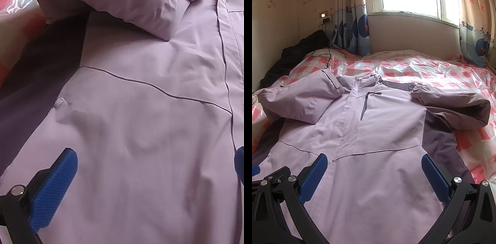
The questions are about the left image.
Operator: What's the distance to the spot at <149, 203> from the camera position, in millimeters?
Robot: Estimated at 158 mm.
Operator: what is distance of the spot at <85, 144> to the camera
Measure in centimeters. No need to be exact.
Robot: Looks like 19 cm.
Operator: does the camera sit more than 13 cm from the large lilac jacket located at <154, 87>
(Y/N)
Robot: Y
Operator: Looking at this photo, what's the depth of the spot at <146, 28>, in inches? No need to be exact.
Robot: Approximately 10 in.
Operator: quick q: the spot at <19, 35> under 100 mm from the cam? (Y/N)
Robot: N
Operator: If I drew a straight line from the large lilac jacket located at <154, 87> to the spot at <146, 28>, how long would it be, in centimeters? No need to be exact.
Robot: 10 cm or so.
